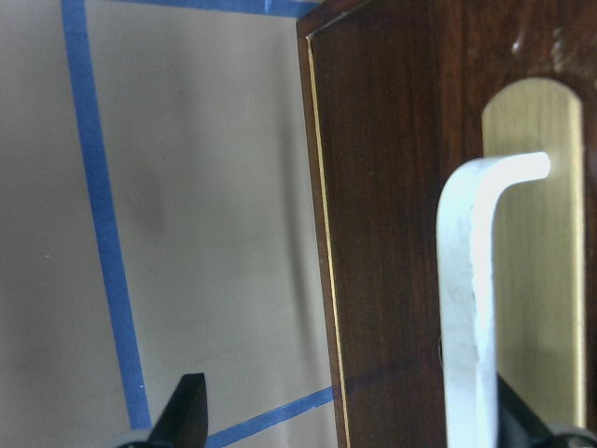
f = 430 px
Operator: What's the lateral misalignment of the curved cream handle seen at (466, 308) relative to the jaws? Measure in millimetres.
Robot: Probably 34 millimeters right.
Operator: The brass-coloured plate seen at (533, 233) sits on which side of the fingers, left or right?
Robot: Right for the brass-coloured plate seen at (533, 233).
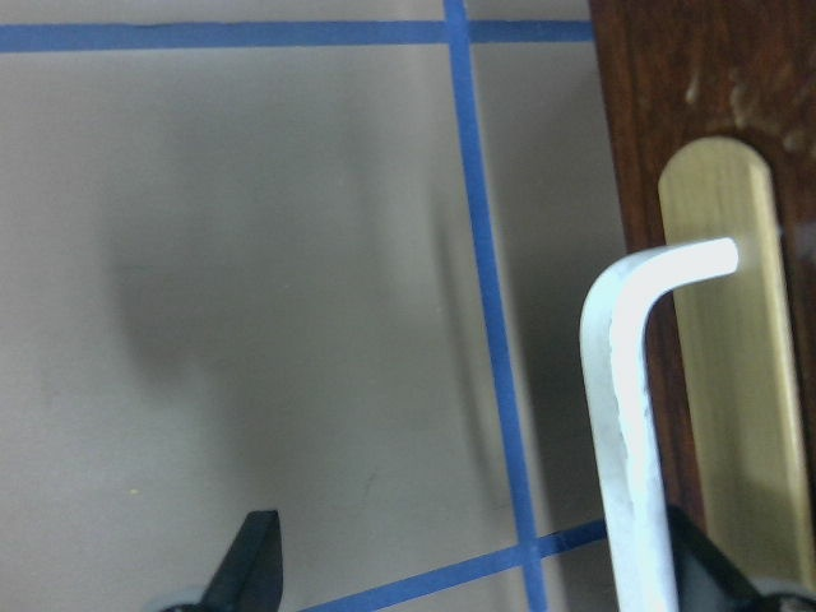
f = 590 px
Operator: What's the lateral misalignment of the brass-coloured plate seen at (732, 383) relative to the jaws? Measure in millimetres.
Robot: Probably 64 millimeters right.
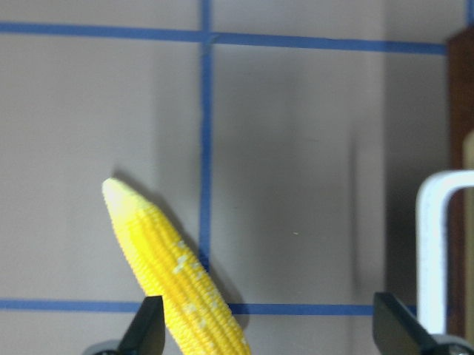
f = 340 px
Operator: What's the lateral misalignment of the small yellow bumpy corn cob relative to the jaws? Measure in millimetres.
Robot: Probably 67 millimeters left.
